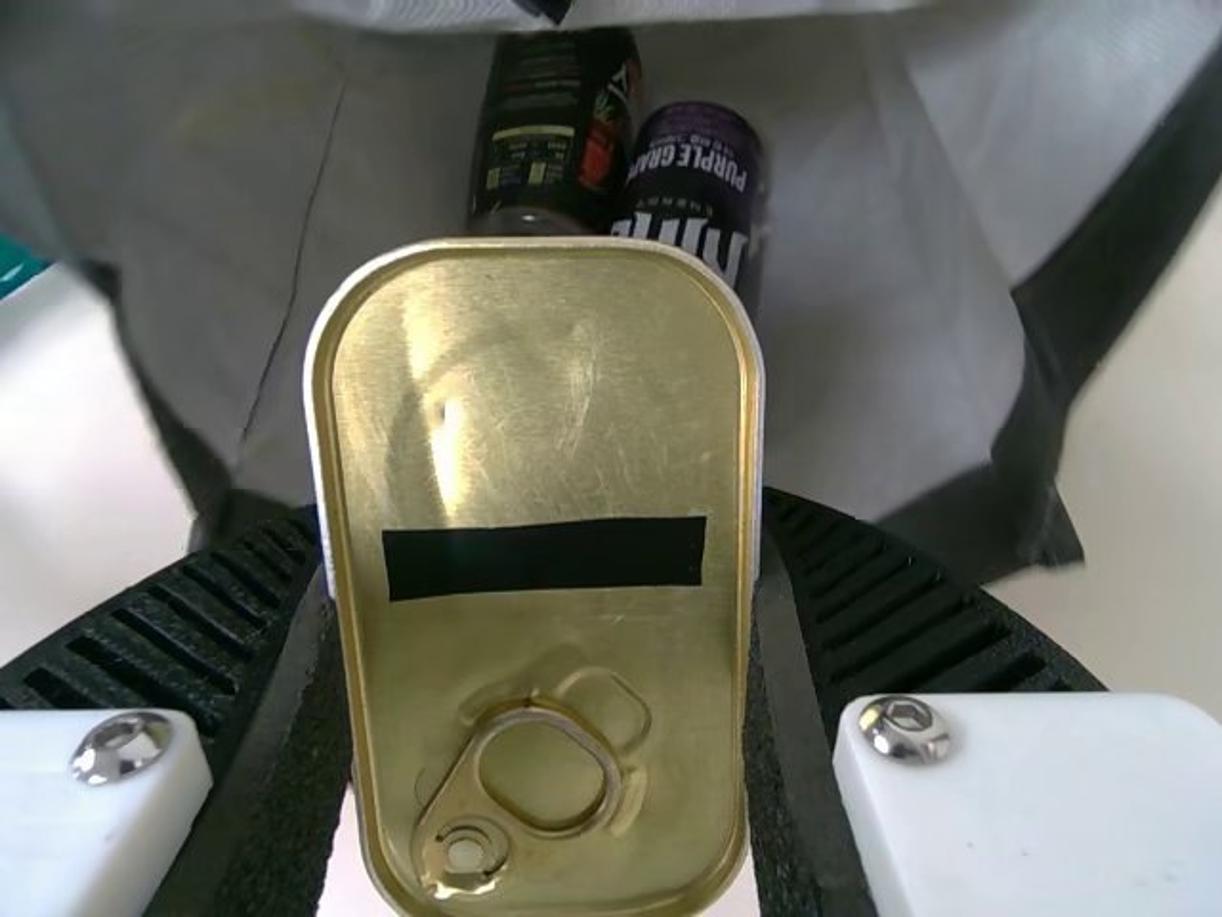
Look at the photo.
**Question:** Which has the larger distance to the camera, the black strip or the dark bottle?
**Answer:** the dark bottle

**Question:** How far does the black strip extend at its longest?
**Answer:** 0.040 m

**Question:** Work out how far the dark bottle seen at (554, 125) is from the black strip seen at (543, 556).
**Answer:** 0.252 m

